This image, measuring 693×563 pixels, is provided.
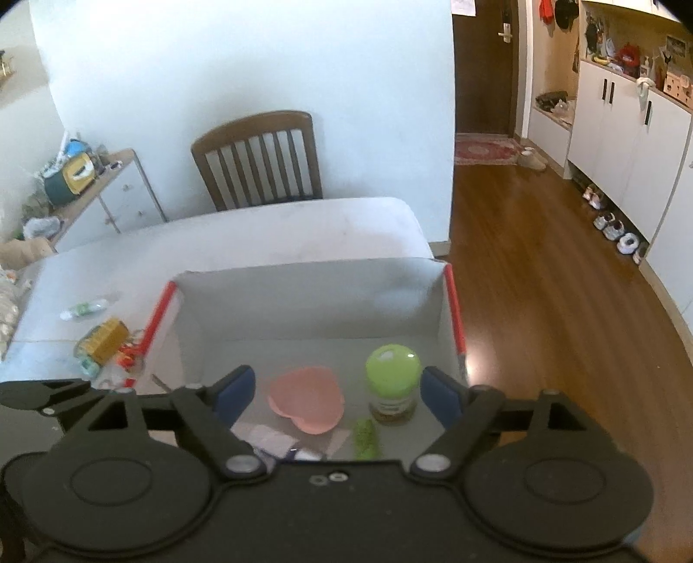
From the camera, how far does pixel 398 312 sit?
0.32m

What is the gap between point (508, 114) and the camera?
226.8 centimetres

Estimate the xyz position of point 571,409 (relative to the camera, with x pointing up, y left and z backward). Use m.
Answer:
(-0.032, -0.066, -0.070)

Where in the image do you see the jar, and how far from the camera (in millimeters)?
[392, 383], 231 millimeters

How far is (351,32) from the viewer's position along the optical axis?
2.619 ft

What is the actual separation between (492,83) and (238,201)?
2379 millimetres

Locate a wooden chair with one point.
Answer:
(260, 160)

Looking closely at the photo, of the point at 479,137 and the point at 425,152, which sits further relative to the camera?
the point at 479,137

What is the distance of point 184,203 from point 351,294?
126.6 centimetres

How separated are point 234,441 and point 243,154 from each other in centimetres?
124.1

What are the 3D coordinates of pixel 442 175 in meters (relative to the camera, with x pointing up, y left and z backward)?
(0.496, -0.424, -1.215)

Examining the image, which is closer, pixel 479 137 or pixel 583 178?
pixel 583 178

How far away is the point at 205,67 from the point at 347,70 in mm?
508

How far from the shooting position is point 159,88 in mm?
890

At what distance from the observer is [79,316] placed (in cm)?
46.4

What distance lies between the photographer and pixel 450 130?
1063mm

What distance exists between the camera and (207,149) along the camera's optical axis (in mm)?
1013

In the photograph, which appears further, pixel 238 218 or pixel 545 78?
pixel 545 78

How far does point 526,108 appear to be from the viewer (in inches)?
82.18
